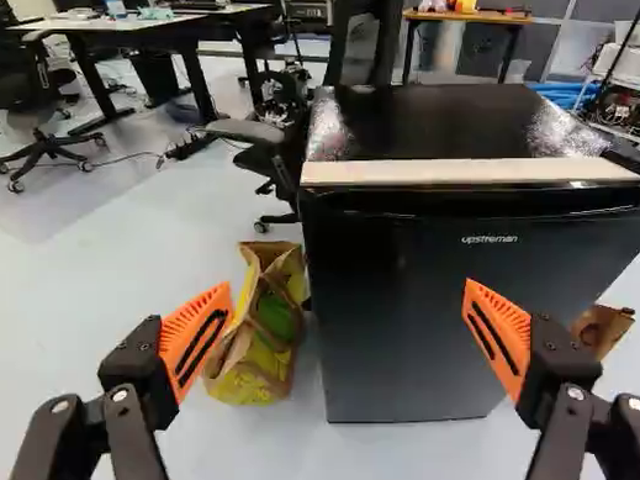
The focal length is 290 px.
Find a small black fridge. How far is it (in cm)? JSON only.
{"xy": [435, 186], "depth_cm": 34.3}
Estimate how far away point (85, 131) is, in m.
2.42
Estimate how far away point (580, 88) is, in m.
2.65
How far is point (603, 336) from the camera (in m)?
0.79
